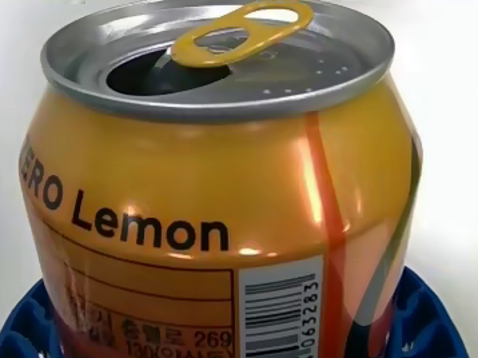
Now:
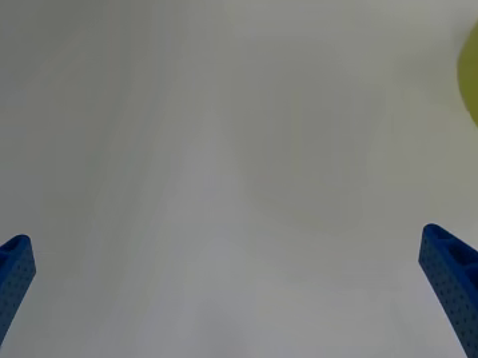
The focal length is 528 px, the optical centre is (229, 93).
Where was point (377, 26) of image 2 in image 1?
[427, 278]
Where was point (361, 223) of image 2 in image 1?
out of view
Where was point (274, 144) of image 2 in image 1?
out of view
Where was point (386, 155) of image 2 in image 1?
out of view
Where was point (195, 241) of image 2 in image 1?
out of view
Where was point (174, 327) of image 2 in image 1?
out of view
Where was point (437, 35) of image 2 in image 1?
out of view
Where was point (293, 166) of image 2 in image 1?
out of view
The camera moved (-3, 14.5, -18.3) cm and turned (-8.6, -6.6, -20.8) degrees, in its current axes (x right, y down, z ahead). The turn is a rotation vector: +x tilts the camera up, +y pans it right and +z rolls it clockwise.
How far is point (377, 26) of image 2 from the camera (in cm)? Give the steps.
In image 1: (427, 278)
Lens distortion: small
Without the rotation = (427, 278) rotated by (8.6, 6.6, 20.8) degrees = (421, 268)
Disparity in y = 268 - 26 = 242 px
Pixels from centre = 268 - 93 = 175 px
Depth = (focal length * move down - pixels from centre * move ahead) / disparity = (528 * 14.5 - 175 * (-18.3)) / 242 = (7656 - (-3202.5)) / 242 = 10858.5 / 242 = 44.9 cm
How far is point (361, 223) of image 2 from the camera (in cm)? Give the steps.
In image 1: out of view, so can't triangulate
Depth ~ 36.4 cm
